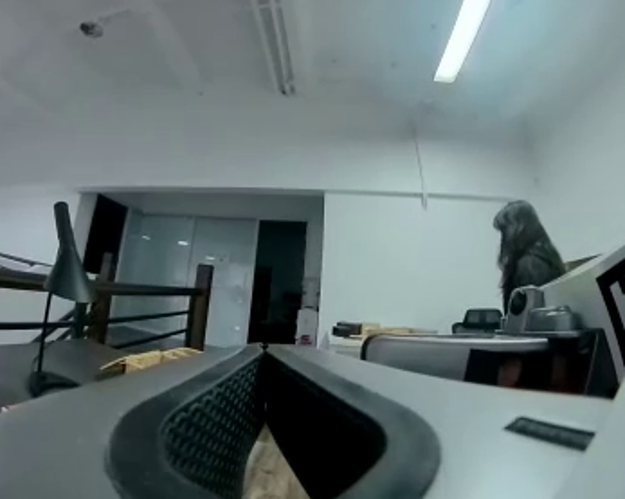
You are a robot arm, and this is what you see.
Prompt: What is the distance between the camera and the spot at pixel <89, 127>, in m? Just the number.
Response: 2.98

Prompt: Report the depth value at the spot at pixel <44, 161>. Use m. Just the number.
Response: 2.96

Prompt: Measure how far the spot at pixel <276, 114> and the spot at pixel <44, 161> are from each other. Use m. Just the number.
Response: 3.92

